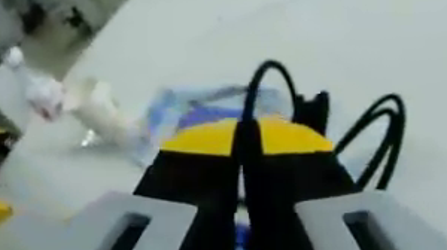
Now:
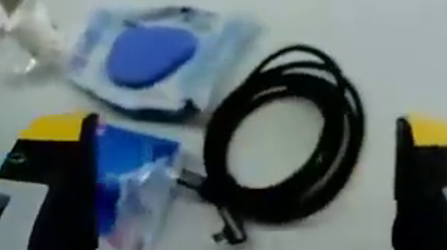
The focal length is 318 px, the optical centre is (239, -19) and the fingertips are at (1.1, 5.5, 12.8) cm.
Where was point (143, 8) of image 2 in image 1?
[207, 88]
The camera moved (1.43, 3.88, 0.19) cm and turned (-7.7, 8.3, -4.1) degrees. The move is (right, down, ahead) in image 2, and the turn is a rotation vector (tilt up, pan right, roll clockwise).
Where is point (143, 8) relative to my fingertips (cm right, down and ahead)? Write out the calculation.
Same point in image 1: (207, 88)
Lens distortion: too large to triangulate
Depth by eye ≈ 36.1 cm
Right of the camera ≈ -11.3 cm
Down from the camera ≈ 3.2 cm
From the fingertips = (right, down, depth) − fingertips = (-11.3, 3.2, 36.1) − (1.1, 5.5, 12.8) = (-12.4, -2.3, 23.3) cm
Would closing now pinch that exact spot? no
